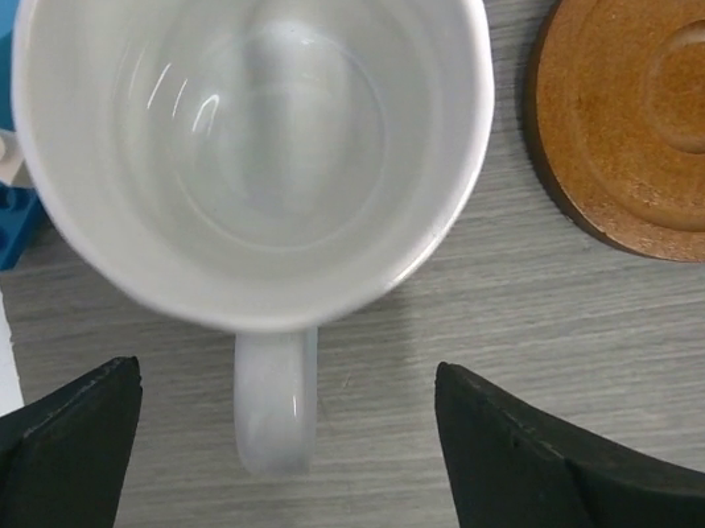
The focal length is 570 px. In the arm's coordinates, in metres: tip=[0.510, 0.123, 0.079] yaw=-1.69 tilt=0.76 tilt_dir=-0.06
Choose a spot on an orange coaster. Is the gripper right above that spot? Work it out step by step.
Orange coaster: at (689, 89)
Going straight down, the gripper lands at: (286, 373)
Offset right in the image ~ 0.126 m
Offset up in the image ~ 0.083 m
Image right, in the arm's axes = (cos(yaw), sin(yaw)) = (cos(-1.69), sin(-1.69)) = (-0.119, -0.993)
Image up, in the arm's axes = (-sin(yaw), cos(yaw)) = (0.993, -0.119)
Move = offset right * image right + offset up * image up = 0.126 * (-0.119, -0.993) + 0.083 * (0.993, -0.119) = (0.067, -0.135) m
Target = tip + move = (0.510, 0.123) + (0.067, -0.135) = (0.577, -0.012) m
Length of the move = sqrt(0.067**2 + (-0.135)**2) = 0.151 m
Lined up (within 0.02 m)? 0.151 >= 0.02, so no
